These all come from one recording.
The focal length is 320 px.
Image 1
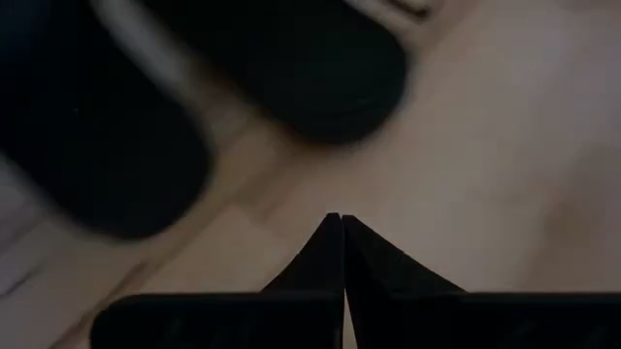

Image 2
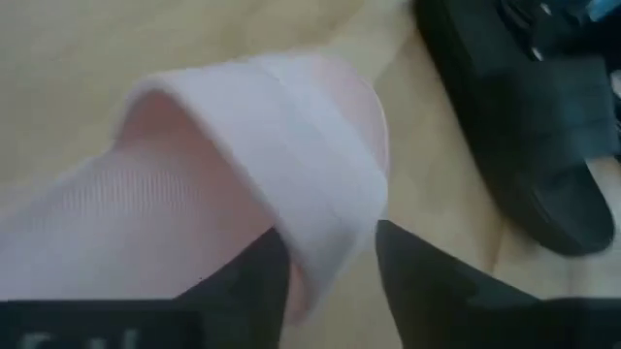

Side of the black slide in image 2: right.
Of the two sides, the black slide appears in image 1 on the left.
